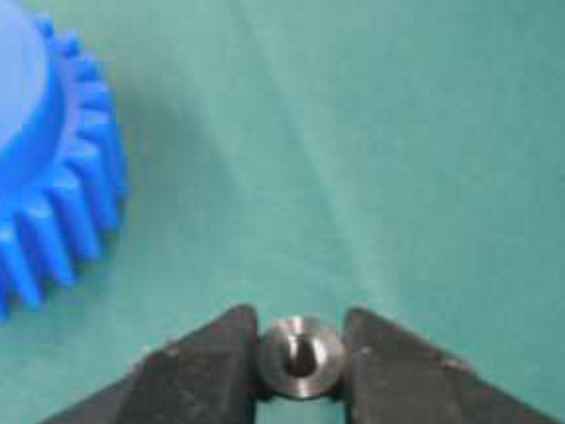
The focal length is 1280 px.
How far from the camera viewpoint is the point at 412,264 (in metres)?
0.306

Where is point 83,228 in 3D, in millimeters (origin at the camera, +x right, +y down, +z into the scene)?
(-46, 4, 297)

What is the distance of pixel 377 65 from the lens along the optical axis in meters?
0.344

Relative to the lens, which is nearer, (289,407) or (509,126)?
(289,407)

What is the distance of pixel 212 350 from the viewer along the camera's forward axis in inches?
5.16

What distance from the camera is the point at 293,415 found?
0.142 meters

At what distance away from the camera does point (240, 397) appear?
5.03 inches

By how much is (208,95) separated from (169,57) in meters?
0.018

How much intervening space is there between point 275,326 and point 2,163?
14.9cm

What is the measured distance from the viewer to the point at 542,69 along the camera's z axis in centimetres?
34.0

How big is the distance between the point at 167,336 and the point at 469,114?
9.9cm

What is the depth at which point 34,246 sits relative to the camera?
293 millimetres

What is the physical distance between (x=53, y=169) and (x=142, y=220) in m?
0.035

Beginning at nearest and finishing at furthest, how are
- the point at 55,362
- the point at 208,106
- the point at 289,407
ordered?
1. the point at 289,407
2. the point at 55,362
3. the point at 208,106

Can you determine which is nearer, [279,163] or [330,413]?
[330,413]

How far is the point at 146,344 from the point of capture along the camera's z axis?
0.974ft

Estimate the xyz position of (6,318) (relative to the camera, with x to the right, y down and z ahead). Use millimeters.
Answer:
(-65, 25, 303)

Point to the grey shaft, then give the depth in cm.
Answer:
(303,360), 14.3 cm
